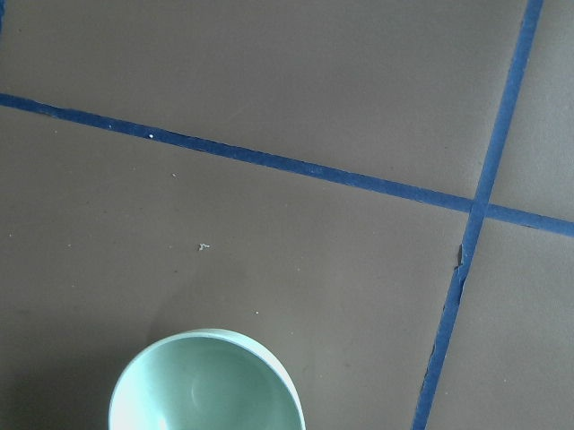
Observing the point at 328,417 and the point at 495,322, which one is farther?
the point at 328,417

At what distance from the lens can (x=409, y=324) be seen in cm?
30.8

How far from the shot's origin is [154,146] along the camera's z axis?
12.79 inches

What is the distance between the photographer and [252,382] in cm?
31.3

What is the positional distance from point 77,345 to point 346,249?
9.27 inches

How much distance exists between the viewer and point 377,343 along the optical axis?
12.30 inches

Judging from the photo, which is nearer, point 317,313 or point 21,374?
point 317,313

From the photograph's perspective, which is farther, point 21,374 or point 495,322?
point 21,374

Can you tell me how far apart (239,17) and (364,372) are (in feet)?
0.932

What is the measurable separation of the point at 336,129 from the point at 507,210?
13.5 centimetres

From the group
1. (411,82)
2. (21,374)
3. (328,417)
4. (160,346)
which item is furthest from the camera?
(21,374)

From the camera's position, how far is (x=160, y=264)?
0.330m

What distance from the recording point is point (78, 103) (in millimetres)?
331

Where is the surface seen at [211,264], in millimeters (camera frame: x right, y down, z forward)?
(-60, 40, 325)

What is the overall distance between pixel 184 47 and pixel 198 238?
0.148 metres

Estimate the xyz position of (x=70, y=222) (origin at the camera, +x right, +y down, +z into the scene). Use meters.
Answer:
(-0.177, 0.007, 0.337)

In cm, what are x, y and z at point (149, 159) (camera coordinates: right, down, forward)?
(-10.9, -4.3, 32.6)

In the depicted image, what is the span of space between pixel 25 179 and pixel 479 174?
1.165 ft

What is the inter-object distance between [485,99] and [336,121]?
105 mm

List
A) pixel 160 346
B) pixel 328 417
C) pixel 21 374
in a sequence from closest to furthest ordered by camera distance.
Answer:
pixel 160 346 → pixel 328 417 → pixel 21 374

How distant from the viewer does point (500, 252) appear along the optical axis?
0.976 ft

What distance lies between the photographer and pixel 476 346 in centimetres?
30.3

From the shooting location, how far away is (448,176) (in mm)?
299
